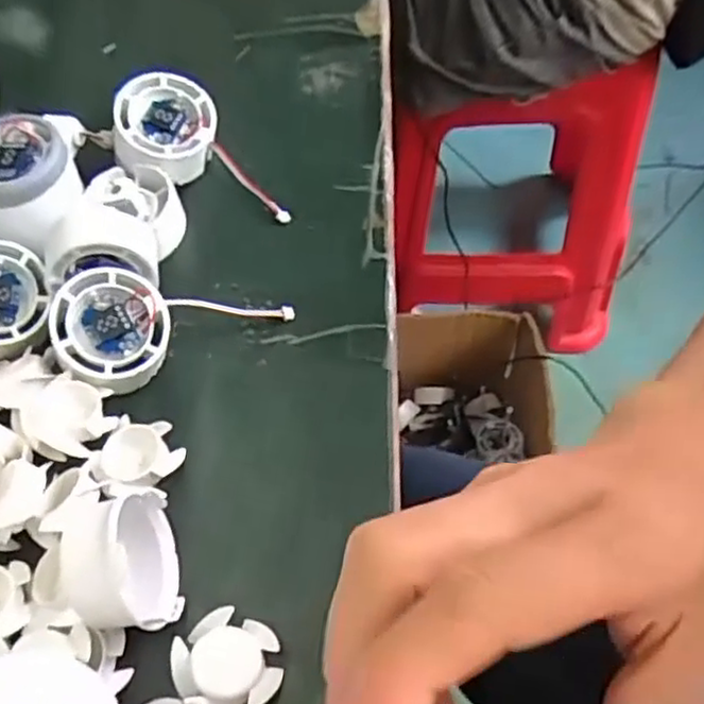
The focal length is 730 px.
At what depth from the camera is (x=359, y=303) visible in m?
0.371

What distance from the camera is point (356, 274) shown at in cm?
38.4

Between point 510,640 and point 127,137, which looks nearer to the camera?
point 510,640

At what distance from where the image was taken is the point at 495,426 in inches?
38.60

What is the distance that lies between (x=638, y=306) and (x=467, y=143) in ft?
1.427

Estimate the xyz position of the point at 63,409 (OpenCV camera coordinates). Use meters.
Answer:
(-0.130, 0.025, 0.315)

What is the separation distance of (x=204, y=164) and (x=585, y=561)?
1.099 ft

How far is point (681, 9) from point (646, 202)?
1.786 feet

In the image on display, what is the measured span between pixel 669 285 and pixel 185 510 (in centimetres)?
132.1

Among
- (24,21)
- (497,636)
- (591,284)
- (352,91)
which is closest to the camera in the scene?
(497,636)

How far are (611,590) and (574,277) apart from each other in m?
1.014

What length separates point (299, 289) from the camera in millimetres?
377

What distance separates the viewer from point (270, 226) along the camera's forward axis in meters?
0.403

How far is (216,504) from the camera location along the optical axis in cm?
31.5

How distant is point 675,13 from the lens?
2.831 feet

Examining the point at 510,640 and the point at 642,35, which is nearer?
the point at 510,640

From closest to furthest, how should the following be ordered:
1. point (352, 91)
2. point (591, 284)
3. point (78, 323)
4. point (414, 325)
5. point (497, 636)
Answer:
point (497, 636) → point (78, 323) → point (352, 91) → point (414, 325) → point (591, 284)

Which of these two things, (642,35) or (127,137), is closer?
(127,137)

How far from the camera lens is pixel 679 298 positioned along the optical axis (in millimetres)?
1495

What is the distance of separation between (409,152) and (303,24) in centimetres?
45.3

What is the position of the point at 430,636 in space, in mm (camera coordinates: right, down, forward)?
(16, 59, 149)

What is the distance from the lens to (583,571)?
15.7 centimetres

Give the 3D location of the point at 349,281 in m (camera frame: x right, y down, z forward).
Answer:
(-0.003, -0.032, 0.381)
